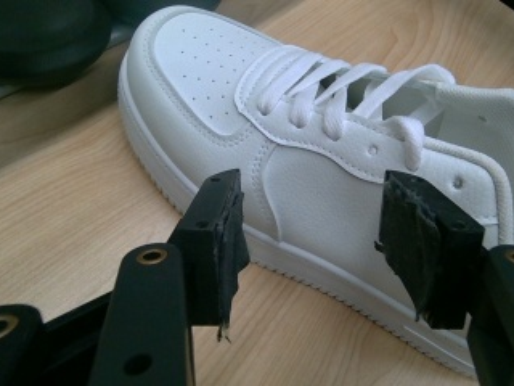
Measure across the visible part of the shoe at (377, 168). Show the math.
Real size ≈ 11.6 cm
Endpoints: (314, 286), (433, 65)
Apparent size = sqrt((433 - 314)^2 + (286 - 65)^2) = 251 px
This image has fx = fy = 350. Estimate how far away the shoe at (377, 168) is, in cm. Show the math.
Depth = focal length * real size / apparent size = 350 * 11.6 / 251 = 16.2 cm
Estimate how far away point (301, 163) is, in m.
0.14
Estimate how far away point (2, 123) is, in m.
0.19
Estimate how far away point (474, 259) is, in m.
0.07
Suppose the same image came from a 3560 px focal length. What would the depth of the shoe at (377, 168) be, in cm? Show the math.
Depth = focal length * real size / apparent size = 3560 * 11.6 / 251 = 164.5 cm
